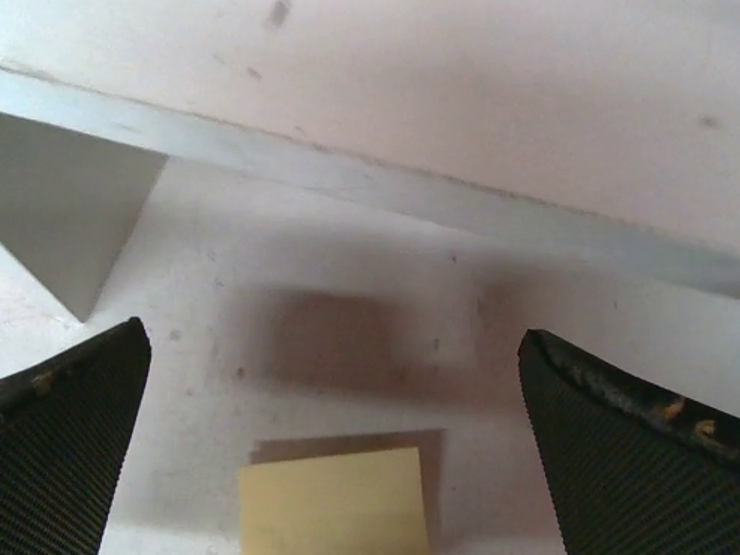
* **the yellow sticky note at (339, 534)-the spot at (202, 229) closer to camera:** yellow sticky note at (339, 534)
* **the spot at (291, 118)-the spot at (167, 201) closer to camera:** spot at (291, 118)
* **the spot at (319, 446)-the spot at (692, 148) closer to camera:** spot at (692, 148)
